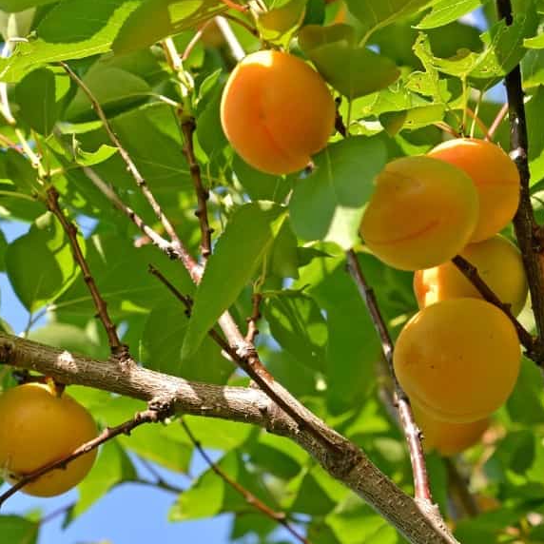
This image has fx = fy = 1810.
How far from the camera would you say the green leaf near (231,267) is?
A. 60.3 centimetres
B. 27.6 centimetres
A
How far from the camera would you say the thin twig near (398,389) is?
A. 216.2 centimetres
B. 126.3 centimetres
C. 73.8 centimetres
C
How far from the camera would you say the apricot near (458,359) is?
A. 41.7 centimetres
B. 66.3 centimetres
B
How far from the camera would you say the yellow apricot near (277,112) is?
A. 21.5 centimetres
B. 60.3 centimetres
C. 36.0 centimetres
B
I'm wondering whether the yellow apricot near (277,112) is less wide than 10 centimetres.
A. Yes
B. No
A
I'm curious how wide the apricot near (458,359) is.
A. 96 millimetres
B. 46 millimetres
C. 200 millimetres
B
